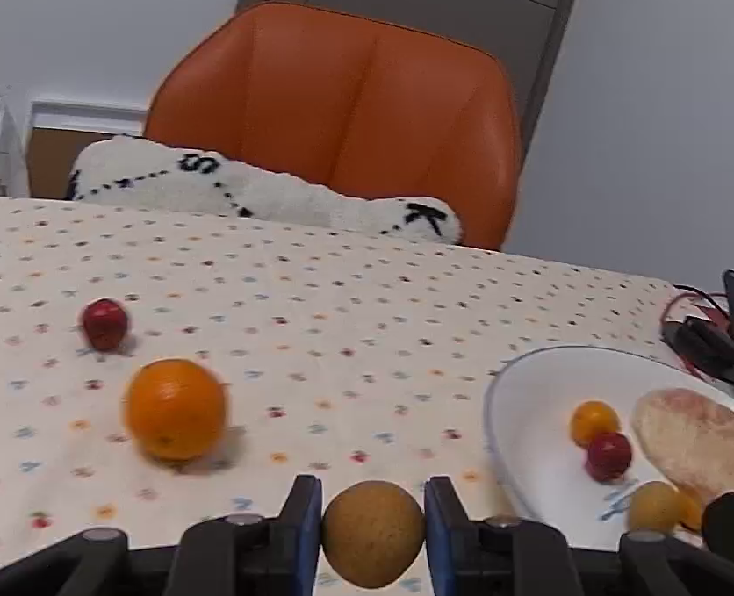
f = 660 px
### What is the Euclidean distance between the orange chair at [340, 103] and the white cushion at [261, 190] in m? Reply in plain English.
The orange chair at [340, 103] and the white cushion at [261, 190] sit about 0.179 m from each other.

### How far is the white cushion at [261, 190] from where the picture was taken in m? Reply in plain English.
The white cushion at [261, 190] sits 0.752 m from the camera.

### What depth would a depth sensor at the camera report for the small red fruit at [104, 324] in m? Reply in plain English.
The small red fruit at [104, 324] appears at a camera distance of 0.308 m.

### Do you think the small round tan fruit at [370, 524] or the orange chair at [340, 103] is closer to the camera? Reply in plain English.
Depth-wise, of the small round tan fruit at [370, 524] and the orange chair at [340, 103], the nearer is the small round tan fruit.

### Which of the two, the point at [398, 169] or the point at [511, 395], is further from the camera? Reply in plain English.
As for the point at [398, 169] and the point at [511, 395], the farther away is the point at [398, 169].

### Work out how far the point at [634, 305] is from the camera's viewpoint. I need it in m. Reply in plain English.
The distance between the lens and the point at [634, 305] is 0.542 m.

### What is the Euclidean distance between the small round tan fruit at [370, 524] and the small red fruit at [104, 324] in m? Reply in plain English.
As the crow flies, the small round tan fruit at [370, 524] to the small red fruit at [104, 324] is 0.222 m.

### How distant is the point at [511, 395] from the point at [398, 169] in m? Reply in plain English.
The segment joining the point at [398, 169] and the point at [511, 395] has a length of 0.558 m.

